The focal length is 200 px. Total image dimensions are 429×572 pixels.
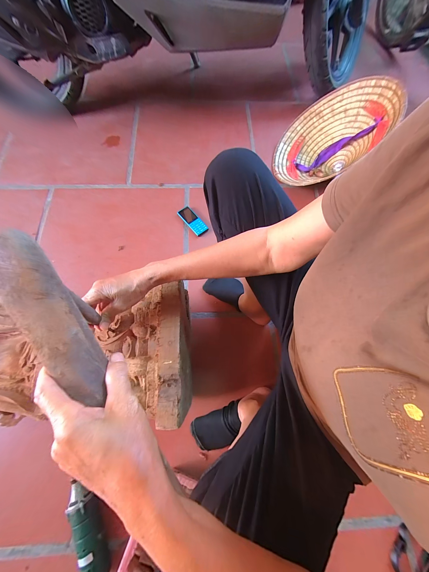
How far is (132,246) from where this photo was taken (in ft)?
2.330

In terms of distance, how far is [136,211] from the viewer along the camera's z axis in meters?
0.763

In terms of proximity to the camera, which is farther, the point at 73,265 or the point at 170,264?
the point at 73,265

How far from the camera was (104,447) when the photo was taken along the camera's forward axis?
0.156 meters

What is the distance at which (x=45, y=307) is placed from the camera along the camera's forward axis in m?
0.200

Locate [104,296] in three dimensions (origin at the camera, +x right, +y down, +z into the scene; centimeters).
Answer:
(-17.5, 1.7, 32.3)

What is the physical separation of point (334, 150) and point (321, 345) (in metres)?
0.908

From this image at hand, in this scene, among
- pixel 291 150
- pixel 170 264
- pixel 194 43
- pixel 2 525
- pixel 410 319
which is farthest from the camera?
pixel 291 150

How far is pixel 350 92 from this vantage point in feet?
2.376

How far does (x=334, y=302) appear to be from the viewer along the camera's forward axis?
0.261 metres

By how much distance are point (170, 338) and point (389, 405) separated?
1.073 ft

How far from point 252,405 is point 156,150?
1.022 meters

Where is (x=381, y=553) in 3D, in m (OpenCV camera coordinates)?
(0.405, 0.648, 0.489)

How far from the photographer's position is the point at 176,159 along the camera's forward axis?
0.883 metres

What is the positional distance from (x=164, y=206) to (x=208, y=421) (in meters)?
0.728

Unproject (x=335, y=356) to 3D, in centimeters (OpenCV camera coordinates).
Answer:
(14.3, 8.3, 23.8)

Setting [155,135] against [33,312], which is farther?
[155,135]

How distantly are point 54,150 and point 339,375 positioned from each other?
1172mm

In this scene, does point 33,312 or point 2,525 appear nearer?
point 33,312

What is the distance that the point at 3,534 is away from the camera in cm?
45.6

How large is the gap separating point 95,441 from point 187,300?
402mm

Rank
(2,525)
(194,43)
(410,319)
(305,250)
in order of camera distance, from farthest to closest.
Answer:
(194,43) > (2,525) > (305,250) > (410,319)

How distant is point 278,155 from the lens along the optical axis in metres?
0.855
